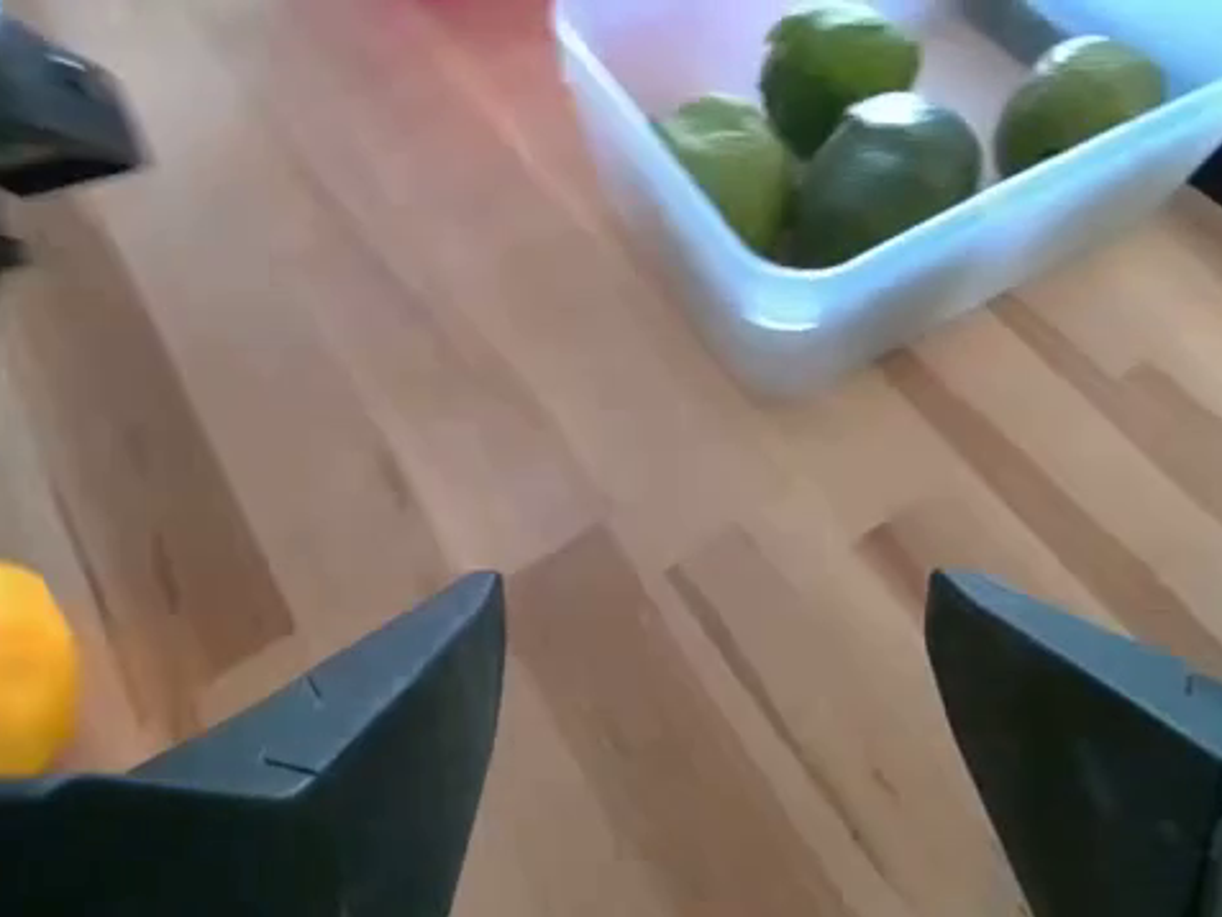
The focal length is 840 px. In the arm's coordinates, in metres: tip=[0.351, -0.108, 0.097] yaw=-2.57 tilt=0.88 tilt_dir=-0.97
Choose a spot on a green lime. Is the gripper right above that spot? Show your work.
Green lime: at (1095, 85)
Where the gripper would land: (712, 756)
Error right in the image ≈ 0.118 m
Error up in the image ≈ 0.184 m
Image right, in the arm's axes = (cos(yaw), sin(yaw)) = (cos(-2.57), sin(-2.57)) = (-0.841, -0.541)
Image up, in the arm's axes = (-sin(yaw), cos(yaw)) = (0.541, -0.841)
Move = error right × image right + error up × image up = 0.118 × (-0.841, -0.541) + 0.184 × (0.541, -0.841) = (0.000, -0.219) m
Target = tip + move = (0.351, -0.108) + (0.000, -0.219) = (0.351, -0.327) m
Length of the move = √(0.000² + (-0.219)²) = 0.219 m
Lined up (within 0.02 m)? 0.219 ≥ 0.02, so no
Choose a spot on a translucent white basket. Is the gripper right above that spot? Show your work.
Translucent white basket: at (800, 324)
Where the gripper would land: (712, 756)
Error right in the image ≈ 0.022 m
Error up in the image ≈ 0.090 m
Image right, in the arm's axes = (cos(yaw), sin(yaw)) = (cos(-2.57), sin(-2.57)) = (-0.841, -0.541)
Image up, in the arm's axes = (-sin(yaw), cos(yaw)) = (0.541, -0.841)
Move = error right × image right + error up × image up = 0.022 × (-0.841, -0.541) + 0.090 × (0.541, -0.841) = (0.030, -0.088) m
Target = tip + move = (0.351, -0.108) + (0.030, -0.088) = (0.381, -0.196) m
Length of the move = √(0.030² + (-0.088)²) = 0.093 m
Lined up (within 0.02 m)? 0.093 ≥ 0.02, so no
